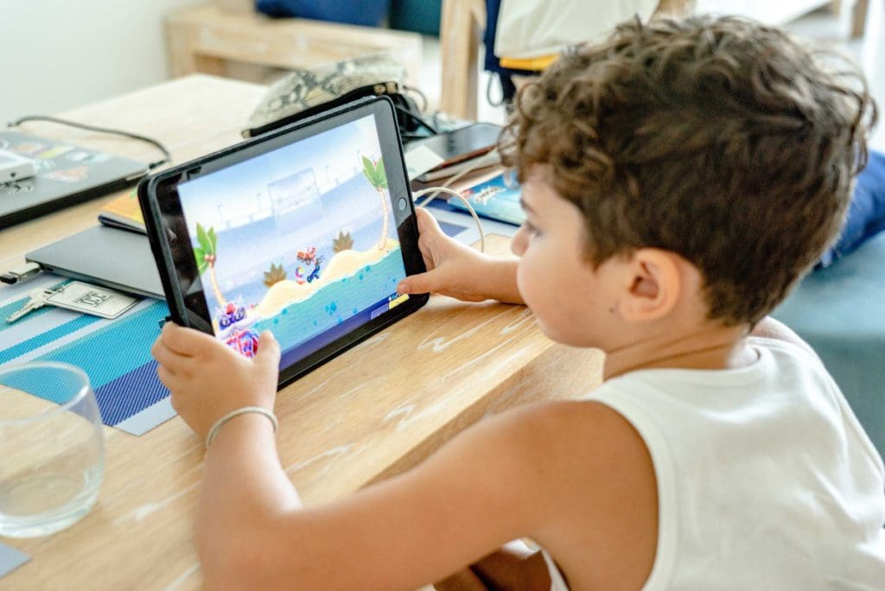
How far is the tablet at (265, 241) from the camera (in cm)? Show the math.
Edges: (165, 299), (414, 210)
Physical size ≈ 24.6 cm
Size in pixels = sqrt((414 - 165)^2 + (299 - 210)^2) = 264 px
Focal length ≈ 910 px
Distance from the camera = focal length * physical size / size in pixels = 910 * 24.6 / 264 = 84.8 cm
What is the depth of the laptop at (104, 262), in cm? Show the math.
Edges: (25, 256), (164, 291)
Physical size ≈ 17.1 cm
Size in pixels = sqrt((164 - 25)^2 + (291 - 256)^2) = 143 px
Distance from the camera = focal length * physical size / size in pixels = 910 * 17.1 / 143 = 108.8 cm
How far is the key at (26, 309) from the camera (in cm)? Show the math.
Edges: (6, 319), (43, 299)
Physical size ≈ 4.7 cm
Size in pixels = sqrt((43 - 6)^2 + (319 - 299)^2) = 42 px
Distance from the camera = focal length * physical size / size in pixels = 910 * 4.7 / 42 = 101.8 cm
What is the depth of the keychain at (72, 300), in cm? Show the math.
Edges: (21, 307), (138, 303)
Physical size ≈ 12.9 cm
Size in pixels = sqrt((138 - 21)^2 + (307 - 303)^2) = 117 px
Distance from the camera = focal length * physical size / size in pixels = 910 * 12.9 / 117 = 100.3 cm
